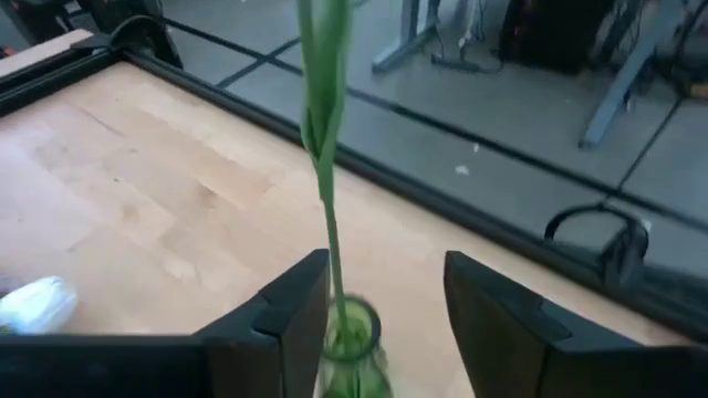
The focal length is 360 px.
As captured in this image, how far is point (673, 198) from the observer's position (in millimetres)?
1473

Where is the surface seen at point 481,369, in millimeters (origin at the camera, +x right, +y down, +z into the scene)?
(29, 38, 81)

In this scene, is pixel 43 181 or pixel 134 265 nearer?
pixel 134 265

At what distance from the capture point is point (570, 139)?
1.710m

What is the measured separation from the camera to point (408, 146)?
1703 mm

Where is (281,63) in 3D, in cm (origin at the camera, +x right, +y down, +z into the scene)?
(-45.6, -84.8, 219.7)

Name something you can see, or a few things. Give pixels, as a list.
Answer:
- stem (328, 210)

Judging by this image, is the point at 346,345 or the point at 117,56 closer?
the point at 346,345

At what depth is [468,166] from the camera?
1.613 meters

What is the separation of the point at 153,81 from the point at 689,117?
2372 millimetres

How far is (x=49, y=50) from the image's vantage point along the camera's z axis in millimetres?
627

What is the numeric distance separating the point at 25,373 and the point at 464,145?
1774mm

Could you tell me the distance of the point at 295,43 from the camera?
237.0 centimetres

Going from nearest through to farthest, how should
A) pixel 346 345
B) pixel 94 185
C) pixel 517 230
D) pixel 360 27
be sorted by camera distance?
1. pixel 346 345
2. pixel 517 230
3. pixel 94 185
4. pixel 360 27

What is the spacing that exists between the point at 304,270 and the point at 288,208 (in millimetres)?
314

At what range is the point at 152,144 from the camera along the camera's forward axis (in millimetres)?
468

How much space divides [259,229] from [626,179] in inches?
68.28

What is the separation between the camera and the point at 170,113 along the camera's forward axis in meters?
0.511
